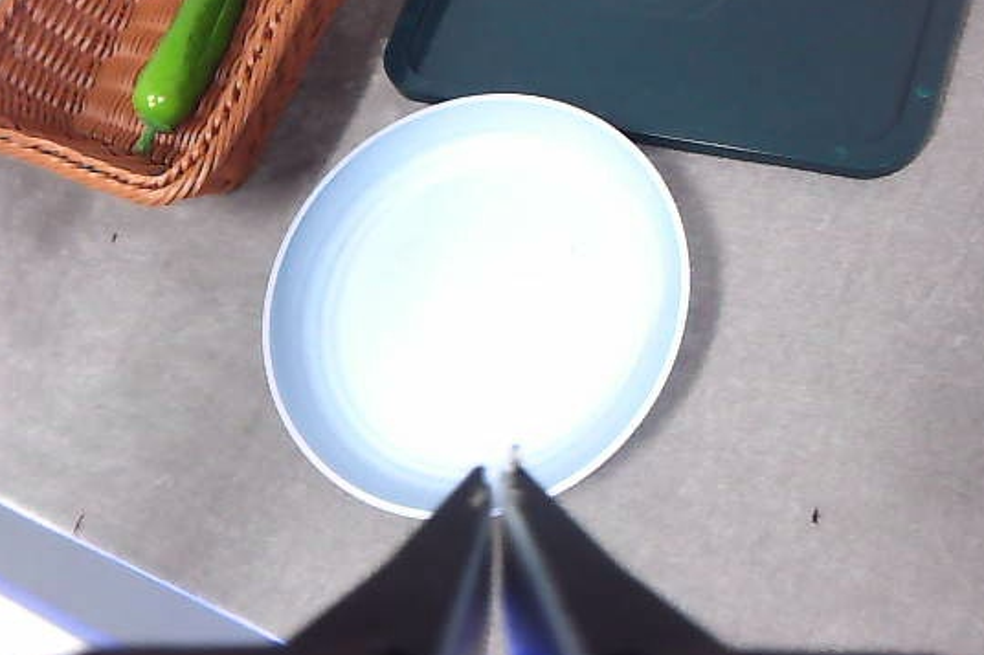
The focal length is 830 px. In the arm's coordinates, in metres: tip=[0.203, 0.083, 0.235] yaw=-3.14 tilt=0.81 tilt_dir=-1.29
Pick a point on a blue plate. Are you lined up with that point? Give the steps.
Blue plate: pixel (318, 424)
Where the gripper would land, going straight down: (653, 620)
Error right in the image: about -0.152 m
Error up in the image: about 0.087 m
Image right, in the arm's axes = (cos(yaw), sin(yaw)) = (cos(-3.14), sin(-3.14)) = (-1.000, -0.002)
Image up, in the arm's axes = (-sin(yaw), cos(yaw)) = (0.002, -1.000)
Move = error right * image right + error up * image up = -0.152 * (-1.000, -0.002) + 0.087 * (0.002, -1.000) = (0.152, -0.087) m
New position = tip + move = (0.203, 0.083) + (0.152, -0.087) = (0.355, -0.004) m
Length of the move = sqrt(0.152^2 + (-0.087)^2) = 0.175 m
Lined up (within 0.02 m)? 0.175 >= 0.02, so no
